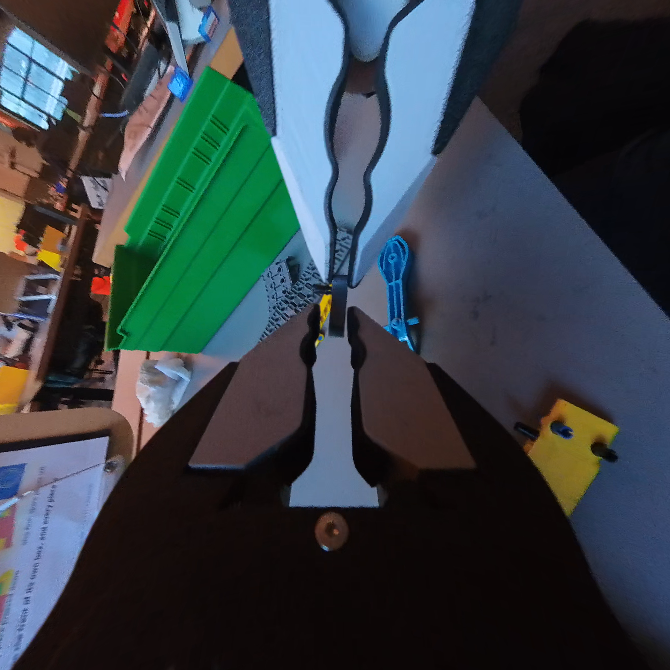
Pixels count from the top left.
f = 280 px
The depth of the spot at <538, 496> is 5.9 cm.
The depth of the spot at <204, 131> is 36.3 cm.
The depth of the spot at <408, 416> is 7.6 cm.
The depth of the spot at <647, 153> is 22.2 cm.
